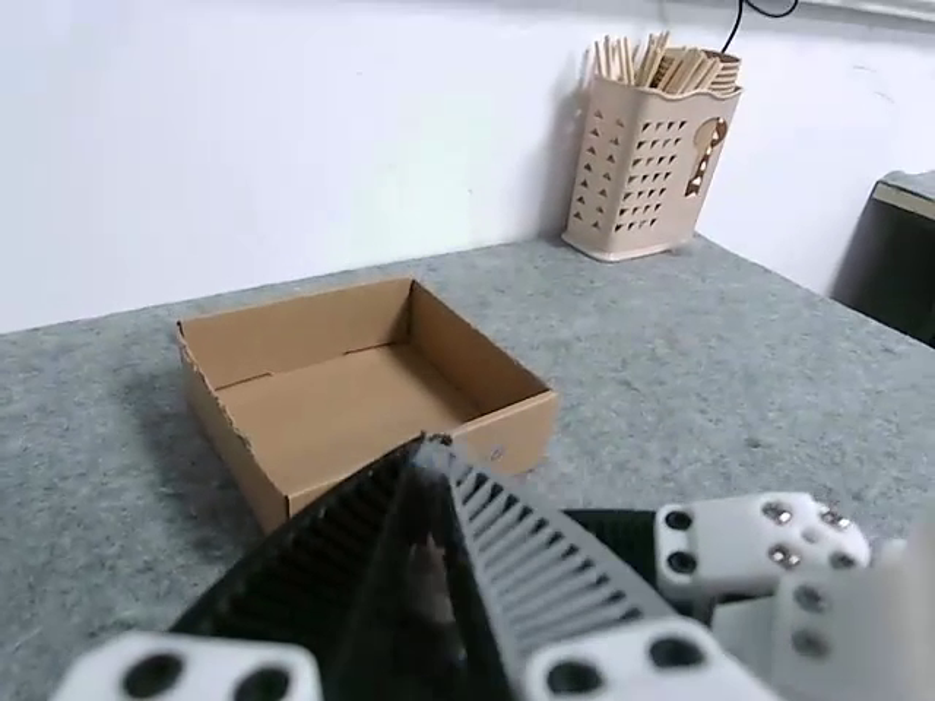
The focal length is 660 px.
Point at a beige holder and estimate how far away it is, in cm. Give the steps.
Pixel: (650, 142)
Edge pixels: (634, 255), (664, 93)
Size in pixels = sqrt((664 - 634)**2 + (255 - 93)**2) = 165 px
Physical size ~ 14.6 cm
Depth = focal length * physical size / size in pixels = 660 * 14.6 / 165 = 58.4 cm
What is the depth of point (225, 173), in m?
0.446
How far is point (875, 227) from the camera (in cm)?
105.1
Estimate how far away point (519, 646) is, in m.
0.076
